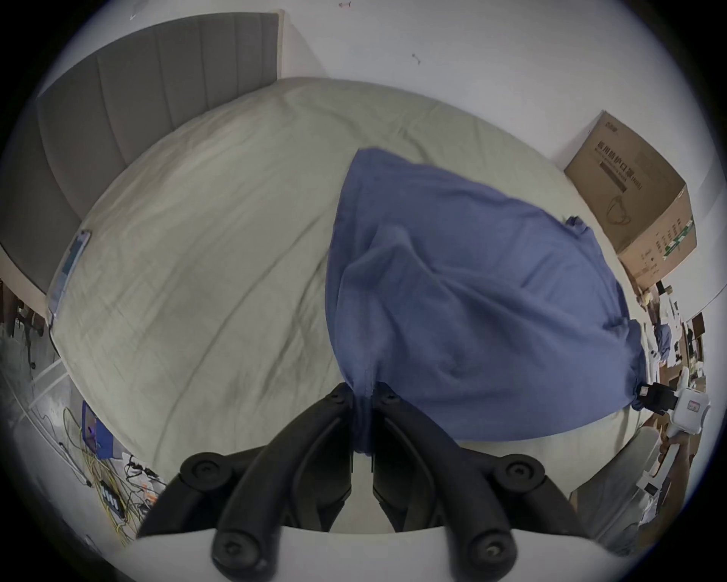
Operator: Tell me by how much the surface at (358, 168) is farther from the camera than the surface at (502, 271).
a. 1.4 centimetres
b. 2.6 centimetres
c. 4.6 centimetres
Robot: c
Operator: Tell me by how much the surface at (531, 361) is farther from the camera than the surface at (220, 387).
a. 11.4 centimetres
b. 19.7 centimetres
c. 3.8 centimetres
d. 6.5 centimetres
Robot: c
Operator: Tell me by how much the surface at (444, 141) is farther from the camera than the surface at (303, 208).
a. 9.4 centimetres
b. 15.2 centimetres
Robot: b
Operator: Say how far the surface at (531, 361) is from the surface at (358, 168).
a. 9.6 centimetres
b. 28.9 centimetres
c. 20.1 centimetres
d. 13.9 centimetres
Robot: b
